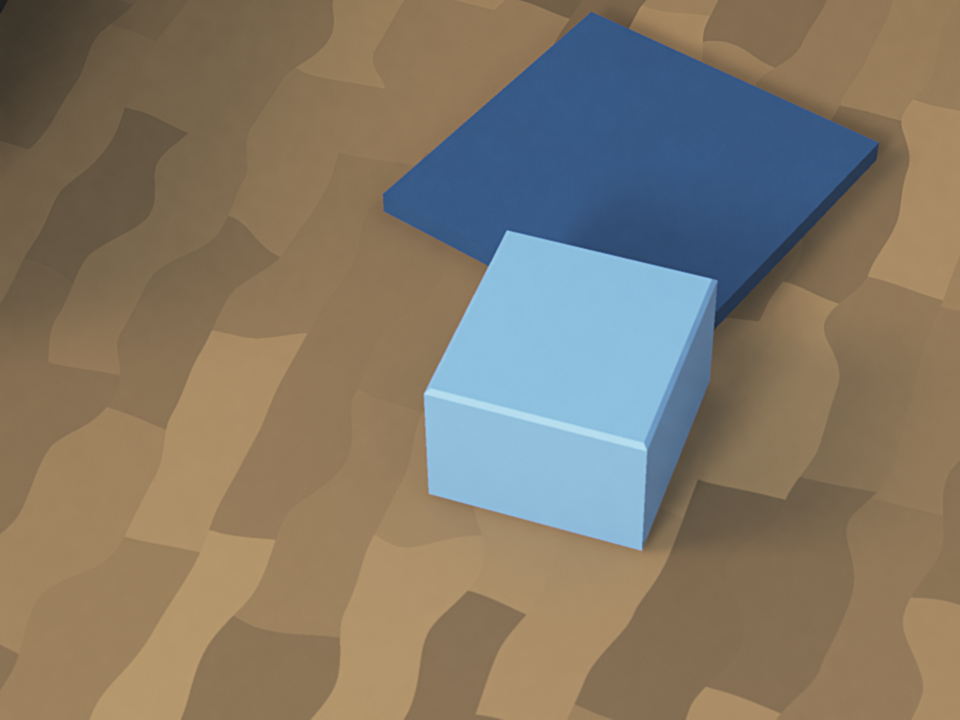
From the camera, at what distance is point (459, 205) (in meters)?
0.60

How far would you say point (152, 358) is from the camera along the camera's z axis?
0.57 meters

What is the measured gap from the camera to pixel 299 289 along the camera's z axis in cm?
58.5

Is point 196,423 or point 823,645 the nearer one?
point 823,645

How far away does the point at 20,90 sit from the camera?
2.094 feet

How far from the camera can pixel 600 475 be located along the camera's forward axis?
51.3 cm

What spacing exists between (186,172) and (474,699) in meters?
0.18

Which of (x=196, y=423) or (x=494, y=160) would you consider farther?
(x=494, y=160)

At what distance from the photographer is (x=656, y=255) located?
0.58 meters

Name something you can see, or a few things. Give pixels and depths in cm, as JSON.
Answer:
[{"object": "block", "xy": [570, 388], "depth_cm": 51.3}]

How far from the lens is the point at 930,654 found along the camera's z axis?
507 millimetres

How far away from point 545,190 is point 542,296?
0.238ft

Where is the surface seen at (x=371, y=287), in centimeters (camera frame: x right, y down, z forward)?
(-2.6, -1.8, 58.5)

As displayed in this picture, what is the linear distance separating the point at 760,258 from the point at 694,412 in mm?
52

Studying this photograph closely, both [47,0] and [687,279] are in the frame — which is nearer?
[687,279]

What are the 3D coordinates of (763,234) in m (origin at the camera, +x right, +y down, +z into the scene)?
(0.069, -0.031, 0.587)

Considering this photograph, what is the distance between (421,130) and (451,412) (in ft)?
0.43

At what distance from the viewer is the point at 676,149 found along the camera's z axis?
60.9cm
